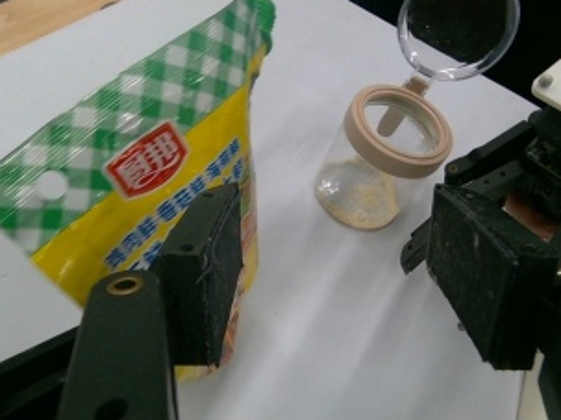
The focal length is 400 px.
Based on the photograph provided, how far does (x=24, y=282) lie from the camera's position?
25.9cm

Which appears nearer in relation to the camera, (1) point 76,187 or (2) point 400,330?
(1) point 76,187

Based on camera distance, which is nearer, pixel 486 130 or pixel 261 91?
pixel 261 91

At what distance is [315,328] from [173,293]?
226 millimetres

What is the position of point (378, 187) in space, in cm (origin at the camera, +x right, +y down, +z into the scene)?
(7.3, -1.7, 29.6)

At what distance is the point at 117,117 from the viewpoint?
0.110 m

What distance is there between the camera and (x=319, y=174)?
0.348 metres

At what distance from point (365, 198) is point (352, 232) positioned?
0.038 m

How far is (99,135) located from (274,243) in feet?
0.713

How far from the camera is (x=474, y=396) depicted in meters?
0.285

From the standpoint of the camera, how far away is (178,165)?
12.7 cm

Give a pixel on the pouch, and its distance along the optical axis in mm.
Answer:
(145, 161), 118 mm

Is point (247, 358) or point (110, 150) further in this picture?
point (247, 358)

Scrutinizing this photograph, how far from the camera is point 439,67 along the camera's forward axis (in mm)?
299

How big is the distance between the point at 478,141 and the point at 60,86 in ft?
1.391

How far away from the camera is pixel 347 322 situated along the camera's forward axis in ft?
0.965

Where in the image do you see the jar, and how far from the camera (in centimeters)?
(378, 169), 27.8 centimeters

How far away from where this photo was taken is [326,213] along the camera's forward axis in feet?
1.125

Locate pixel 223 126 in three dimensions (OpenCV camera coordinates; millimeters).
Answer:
(-19, -28, 136)
